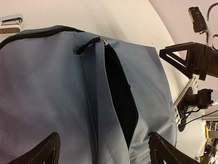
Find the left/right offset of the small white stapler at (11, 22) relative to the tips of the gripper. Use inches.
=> 9.9 in to the left
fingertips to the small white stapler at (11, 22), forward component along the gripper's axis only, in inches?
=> 7.6 in
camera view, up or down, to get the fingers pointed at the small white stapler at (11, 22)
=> Up
